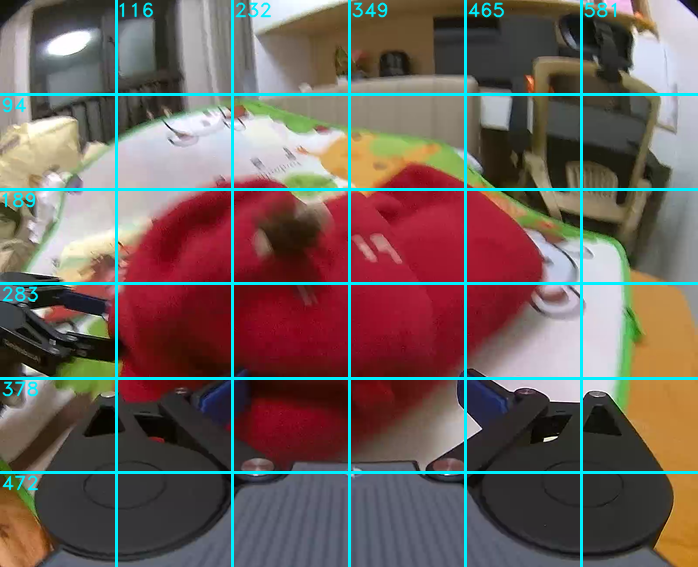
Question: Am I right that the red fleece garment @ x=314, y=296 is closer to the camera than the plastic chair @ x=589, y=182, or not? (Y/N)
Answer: Y.

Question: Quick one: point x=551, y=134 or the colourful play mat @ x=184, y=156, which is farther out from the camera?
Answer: Point x=551, y=134.

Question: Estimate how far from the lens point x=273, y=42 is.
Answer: 175.7 centimeters.

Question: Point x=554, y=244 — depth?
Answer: 38.8 centimeters.

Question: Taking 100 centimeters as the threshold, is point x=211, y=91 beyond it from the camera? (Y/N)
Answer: Y.

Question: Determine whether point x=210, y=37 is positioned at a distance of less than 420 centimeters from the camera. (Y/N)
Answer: Y.

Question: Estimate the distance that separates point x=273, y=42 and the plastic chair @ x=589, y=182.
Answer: 217.5 centimeters.

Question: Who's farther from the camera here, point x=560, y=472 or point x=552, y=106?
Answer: Point x=552, y=106.

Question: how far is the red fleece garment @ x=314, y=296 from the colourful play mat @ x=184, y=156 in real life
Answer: 69.0 centimeters.

